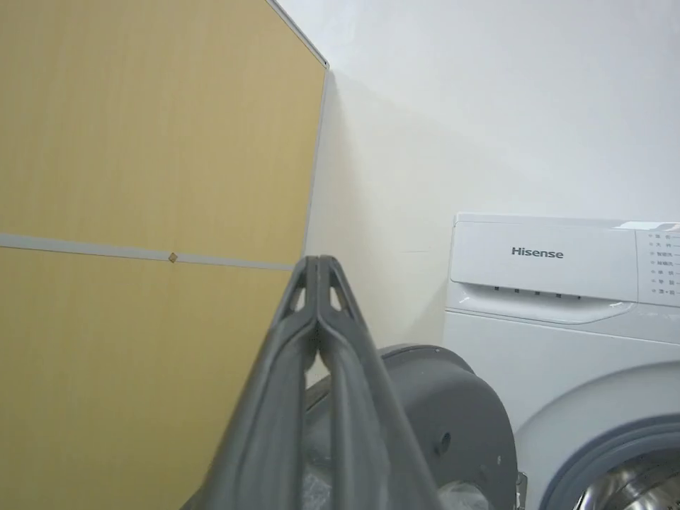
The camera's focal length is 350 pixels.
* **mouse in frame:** No
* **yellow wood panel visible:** Yes
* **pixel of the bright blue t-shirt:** Bright blue t-shirt not found
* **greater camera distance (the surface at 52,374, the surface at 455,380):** The surface at 52,374
